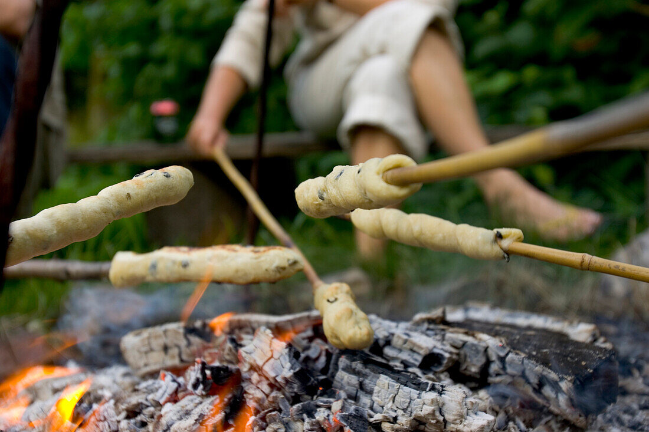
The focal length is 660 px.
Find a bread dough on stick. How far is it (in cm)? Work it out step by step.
Pixel: (206, 264)
Endpoints: (110, 268), (301, 262)
Size in the image = sqrt((301 - 110)^2 + (268 - 262)^2) = 191 px
Actual size ≈ 18.0 cm
Depth = focal length * actual size / size in the image = 660 * 18.0 / 191 = 62.2 cm
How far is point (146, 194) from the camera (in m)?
0.477
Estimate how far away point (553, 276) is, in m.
0.884
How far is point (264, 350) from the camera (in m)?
0.565
